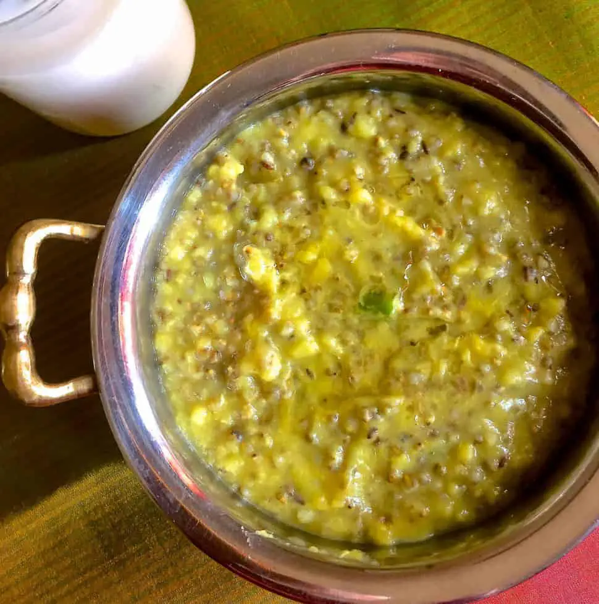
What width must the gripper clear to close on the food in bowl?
0.120m
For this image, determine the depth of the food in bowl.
0.286m
